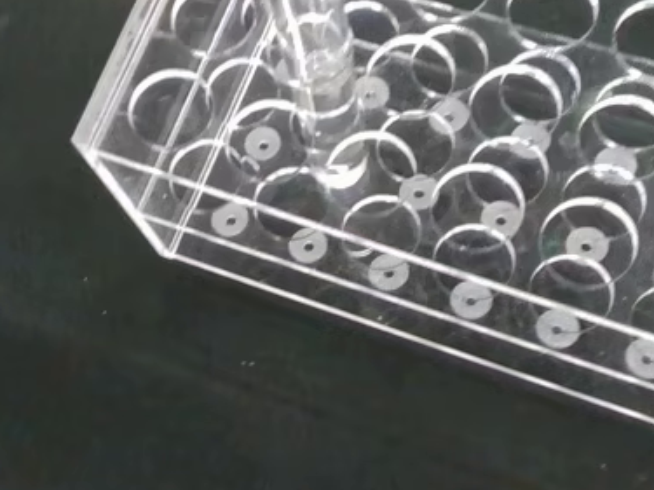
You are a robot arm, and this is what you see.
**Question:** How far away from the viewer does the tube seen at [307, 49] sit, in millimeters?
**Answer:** 236 mm.

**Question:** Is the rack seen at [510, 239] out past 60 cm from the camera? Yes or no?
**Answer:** No.

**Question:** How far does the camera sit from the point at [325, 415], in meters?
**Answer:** 0.284 m.

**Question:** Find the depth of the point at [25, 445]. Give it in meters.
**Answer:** 0.289 m.

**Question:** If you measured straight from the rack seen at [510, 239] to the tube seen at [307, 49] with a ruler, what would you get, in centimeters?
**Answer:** 8.8 cm.

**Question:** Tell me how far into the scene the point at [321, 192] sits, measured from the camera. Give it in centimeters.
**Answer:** 29.9 cm.

